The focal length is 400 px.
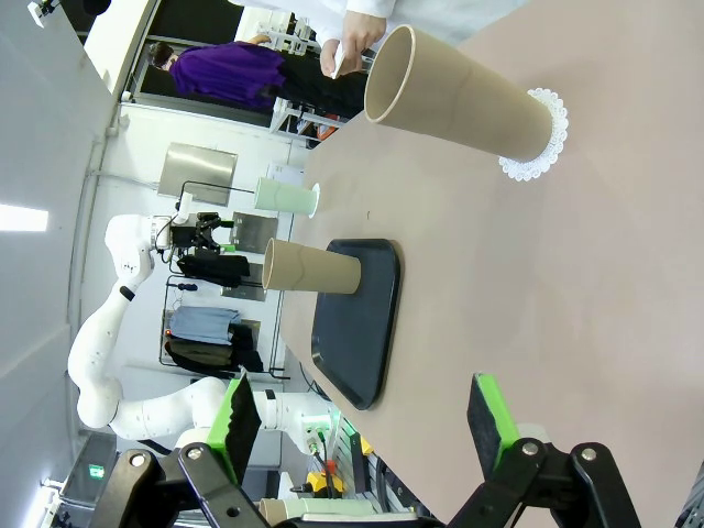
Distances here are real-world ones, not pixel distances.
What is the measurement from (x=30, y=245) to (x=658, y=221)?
3.641 metres

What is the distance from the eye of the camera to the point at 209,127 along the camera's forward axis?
4142 millimetres

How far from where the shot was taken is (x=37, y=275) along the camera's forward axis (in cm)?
267.2

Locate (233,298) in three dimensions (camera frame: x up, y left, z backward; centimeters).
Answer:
(-26.7, 139.7, -433.7)

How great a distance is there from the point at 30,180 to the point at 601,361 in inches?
136.16

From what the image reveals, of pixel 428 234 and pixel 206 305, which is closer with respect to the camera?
pixel 428 234

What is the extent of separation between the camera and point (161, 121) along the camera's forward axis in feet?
12.972

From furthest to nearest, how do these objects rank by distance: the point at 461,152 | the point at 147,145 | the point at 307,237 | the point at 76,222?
the point at 147,145 > the point at 76,222 > the point at 307,237 > the point at 461,152

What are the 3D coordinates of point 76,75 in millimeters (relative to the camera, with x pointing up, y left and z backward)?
(1746, 2465, -2557)

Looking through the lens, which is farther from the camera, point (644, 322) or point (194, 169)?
point (194, 169)

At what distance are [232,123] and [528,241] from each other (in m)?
4.543

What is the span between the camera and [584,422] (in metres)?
0.255

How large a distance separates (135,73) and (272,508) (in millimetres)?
4912

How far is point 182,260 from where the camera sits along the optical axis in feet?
13.002

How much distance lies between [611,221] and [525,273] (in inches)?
3.91

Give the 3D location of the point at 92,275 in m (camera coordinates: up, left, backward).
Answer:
(-0.007, 2.925, -3.738)

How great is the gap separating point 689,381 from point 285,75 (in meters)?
2.477

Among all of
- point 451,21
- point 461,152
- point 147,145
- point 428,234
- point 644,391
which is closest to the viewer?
point 644,391

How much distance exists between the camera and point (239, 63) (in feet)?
6.719

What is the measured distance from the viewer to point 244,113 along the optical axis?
428.2cm

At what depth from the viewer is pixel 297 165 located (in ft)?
14.732

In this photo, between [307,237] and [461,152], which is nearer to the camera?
[461,152]

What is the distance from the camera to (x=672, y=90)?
0.201 m
